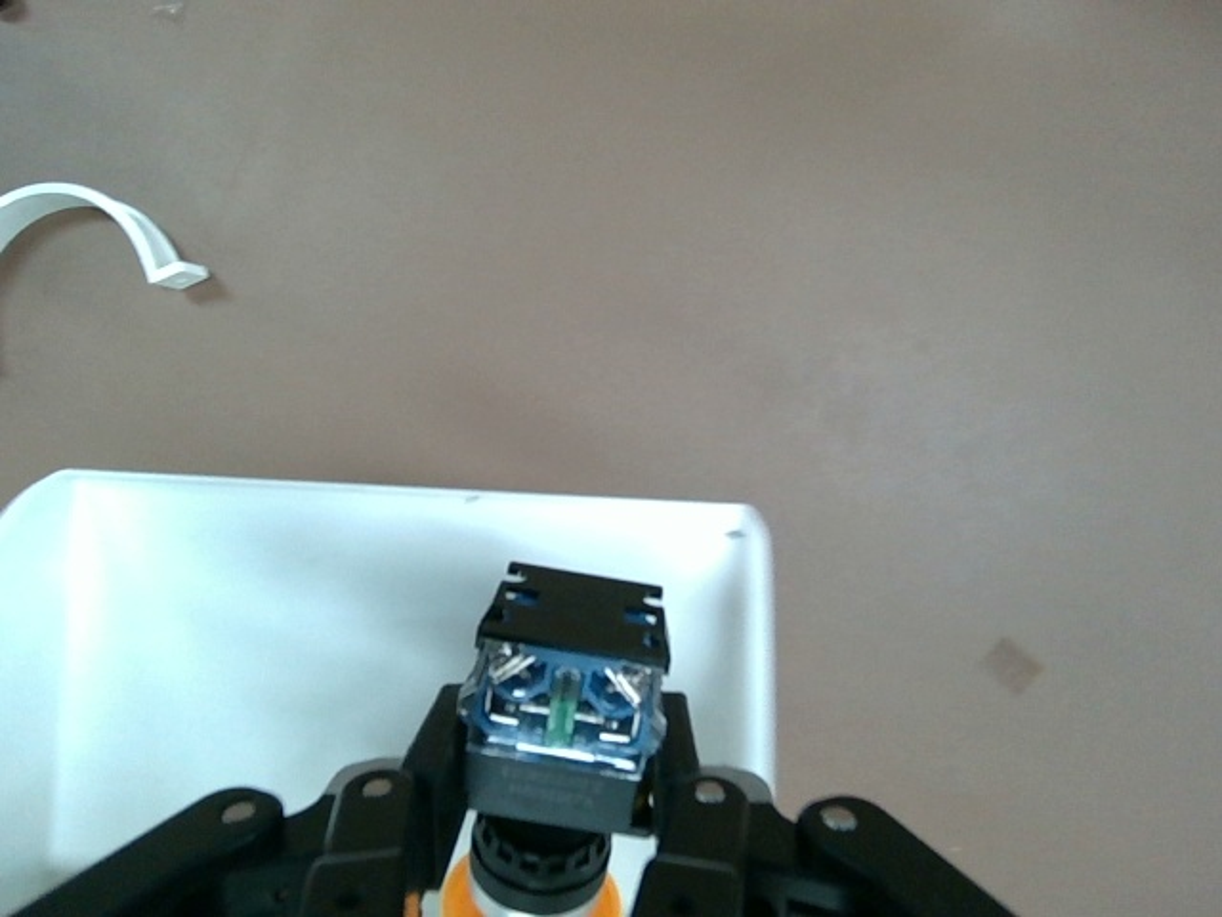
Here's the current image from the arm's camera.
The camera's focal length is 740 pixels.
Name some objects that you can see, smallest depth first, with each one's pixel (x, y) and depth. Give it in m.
- white plastic bin: [167, 642], 0.288 m
- white curved plastic strip: [161, 264], 0.491 m

